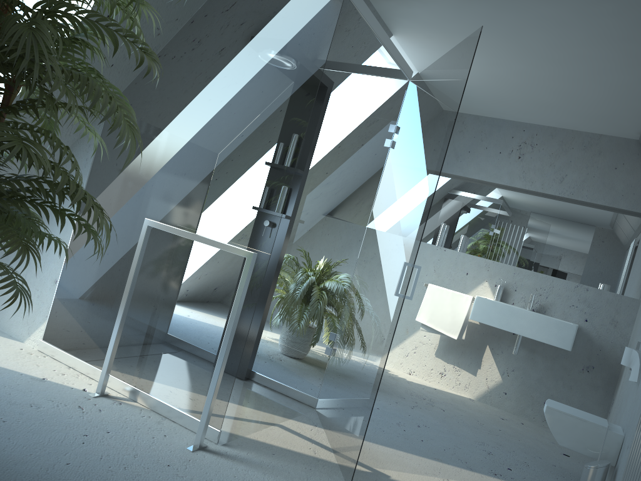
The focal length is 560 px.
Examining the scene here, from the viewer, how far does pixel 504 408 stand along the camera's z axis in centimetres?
479

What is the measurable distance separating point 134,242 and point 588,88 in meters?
3.16

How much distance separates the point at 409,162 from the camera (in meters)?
2.84

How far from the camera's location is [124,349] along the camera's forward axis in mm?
2730

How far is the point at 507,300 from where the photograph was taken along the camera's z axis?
4876 mm

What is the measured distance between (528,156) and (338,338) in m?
2.76

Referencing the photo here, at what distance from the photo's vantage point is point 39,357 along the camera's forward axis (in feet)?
9.42

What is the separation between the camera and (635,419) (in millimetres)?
2983

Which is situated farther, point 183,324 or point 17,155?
point 183,324

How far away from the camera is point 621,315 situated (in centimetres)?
449

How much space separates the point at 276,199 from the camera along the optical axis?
2.46 m

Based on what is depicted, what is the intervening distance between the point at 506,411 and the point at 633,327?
48.7 inches

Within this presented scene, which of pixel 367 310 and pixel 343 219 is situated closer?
pixel 367 310

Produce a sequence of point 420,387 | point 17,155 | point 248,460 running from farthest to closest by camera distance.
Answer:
1. point 420,387
2. point 248,460
3. point 17,155

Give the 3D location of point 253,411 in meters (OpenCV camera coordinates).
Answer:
(-0.36, 0.92, 3.00)

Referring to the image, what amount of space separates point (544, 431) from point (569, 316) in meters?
0.96

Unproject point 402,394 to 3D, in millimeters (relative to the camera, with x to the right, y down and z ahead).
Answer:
(640, 1200, 4318)

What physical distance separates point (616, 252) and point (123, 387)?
4016 mm

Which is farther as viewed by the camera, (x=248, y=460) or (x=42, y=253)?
(x=42, y=253)

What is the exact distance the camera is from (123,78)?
9.45ft

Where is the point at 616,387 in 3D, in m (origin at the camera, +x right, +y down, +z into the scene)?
(2.37, 1.18, 4.45)

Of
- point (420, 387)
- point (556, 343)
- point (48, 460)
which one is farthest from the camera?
point (420, 387)

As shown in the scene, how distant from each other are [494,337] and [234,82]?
3377 mm
